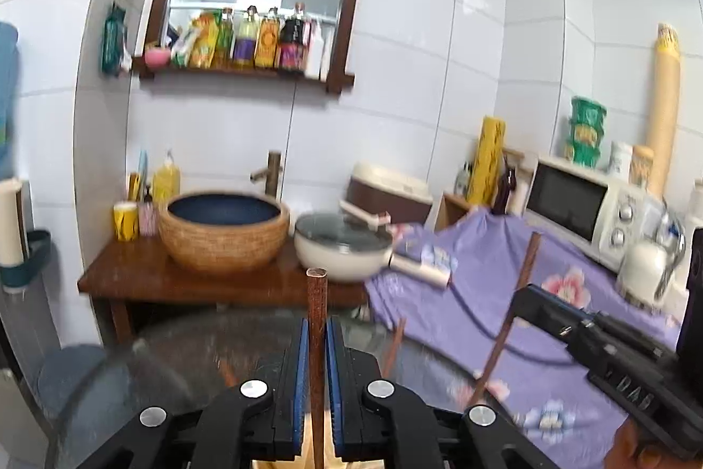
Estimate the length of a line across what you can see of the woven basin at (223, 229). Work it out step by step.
True size ≈ 35.2 cm
Edges: (157, 231), (287, 235)
Size in the image = √((287 - 157)² + (235 - 231)²) = 130 px
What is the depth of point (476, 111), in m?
1.230
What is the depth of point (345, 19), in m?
0.958
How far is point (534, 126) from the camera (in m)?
1.023
